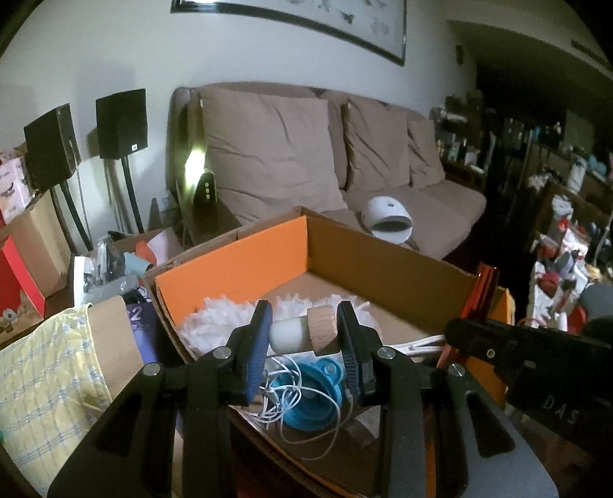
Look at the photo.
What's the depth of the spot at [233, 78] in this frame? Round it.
82 cm.
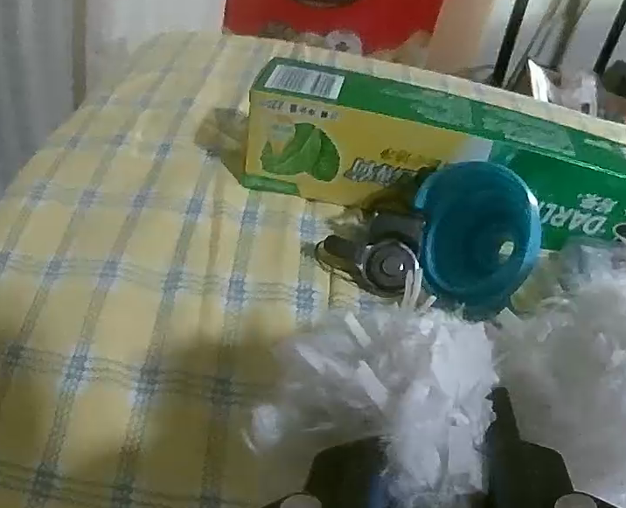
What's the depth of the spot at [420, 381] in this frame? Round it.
10 cm.
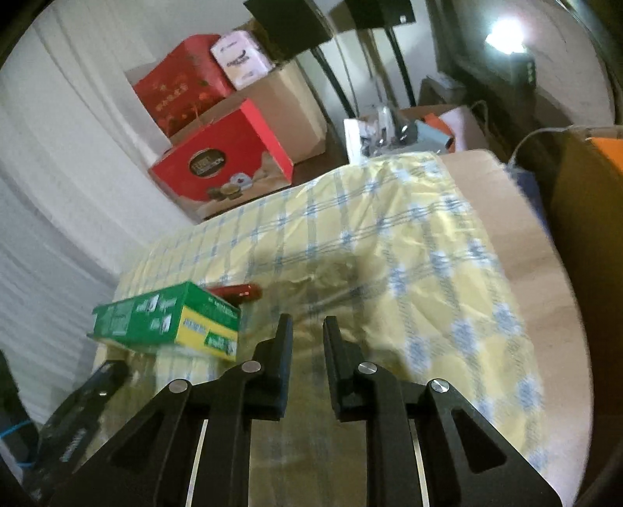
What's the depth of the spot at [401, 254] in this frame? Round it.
15 cm.
